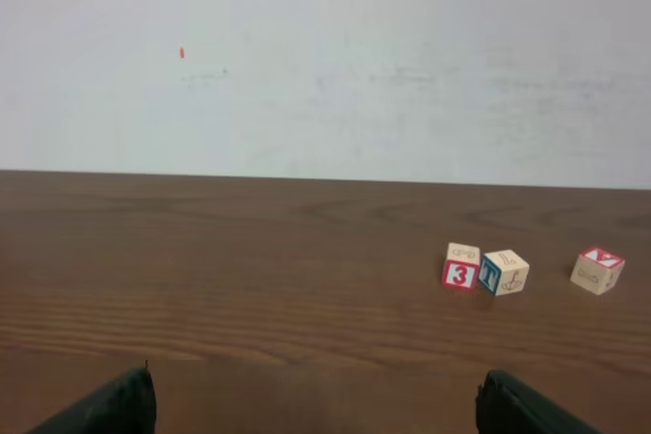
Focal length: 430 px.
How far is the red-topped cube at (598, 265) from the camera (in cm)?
39.0
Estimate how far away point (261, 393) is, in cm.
29.8
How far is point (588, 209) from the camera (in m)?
0.548
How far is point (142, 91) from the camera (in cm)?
55.7
